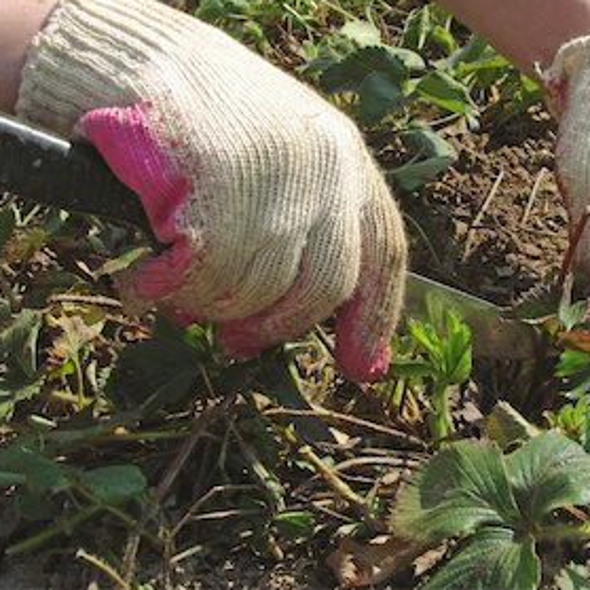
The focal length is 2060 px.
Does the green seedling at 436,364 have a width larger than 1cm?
yes
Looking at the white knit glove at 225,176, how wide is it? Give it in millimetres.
I'd estimate 94mm.
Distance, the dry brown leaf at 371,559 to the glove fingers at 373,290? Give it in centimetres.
roughly 9.7cm
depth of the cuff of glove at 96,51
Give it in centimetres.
I'd say 74.1cm.
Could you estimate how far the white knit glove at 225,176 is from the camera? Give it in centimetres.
Roughly 70.7cm.
